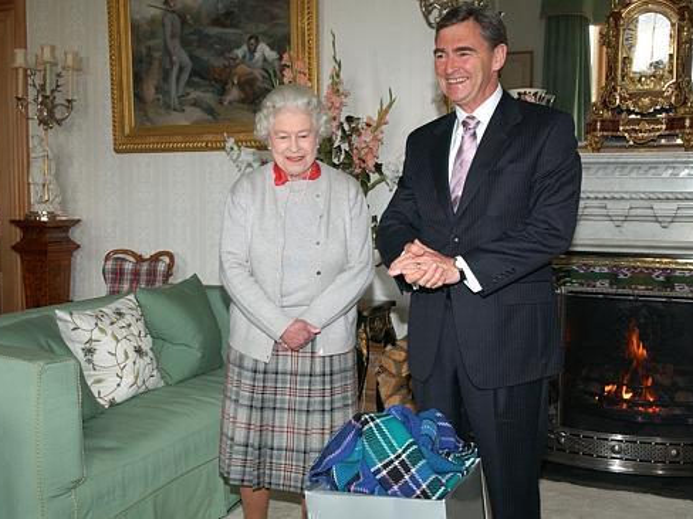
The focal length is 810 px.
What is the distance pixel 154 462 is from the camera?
8.87ft

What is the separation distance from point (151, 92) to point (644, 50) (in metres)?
2.73

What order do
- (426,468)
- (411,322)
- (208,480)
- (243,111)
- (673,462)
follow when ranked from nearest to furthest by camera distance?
1. (426,468)
2. (411,322)
3. (208,480)
4. (673,462)
5. (243,111)

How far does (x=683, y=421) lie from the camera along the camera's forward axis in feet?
12.7

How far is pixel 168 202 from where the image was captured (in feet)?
16.0

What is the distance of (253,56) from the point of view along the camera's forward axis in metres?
4.52

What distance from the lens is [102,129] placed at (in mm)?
5025

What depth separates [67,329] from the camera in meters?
2.99

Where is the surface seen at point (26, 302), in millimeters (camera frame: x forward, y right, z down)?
(4922, -1953, 264)

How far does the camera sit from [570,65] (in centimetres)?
392

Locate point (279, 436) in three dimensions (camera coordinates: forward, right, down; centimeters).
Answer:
(237, -20, 51)

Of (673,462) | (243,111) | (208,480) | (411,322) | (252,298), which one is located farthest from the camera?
(243,111)

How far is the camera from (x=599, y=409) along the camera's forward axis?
3.98 meters

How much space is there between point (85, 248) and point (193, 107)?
1.21 metres

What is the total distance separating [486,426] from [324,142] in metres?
2.06

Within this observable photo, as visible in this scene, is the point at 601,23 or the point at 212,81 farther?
the point at 212,81

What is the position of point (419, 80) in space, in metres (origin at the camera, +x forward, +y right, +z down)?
(4.19, 0.37, -0.92)

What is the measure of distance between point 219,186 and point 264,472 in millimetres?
2619

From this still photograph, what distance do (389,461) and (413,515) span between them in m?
0.09

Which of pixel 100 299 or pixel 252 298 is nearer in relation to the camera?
pixel 252 298

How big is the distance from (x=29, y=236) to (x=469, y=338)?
376 centimetres

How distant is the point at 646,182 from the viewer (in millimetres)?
3708

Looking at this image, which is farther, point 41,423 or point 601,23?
point 601,23
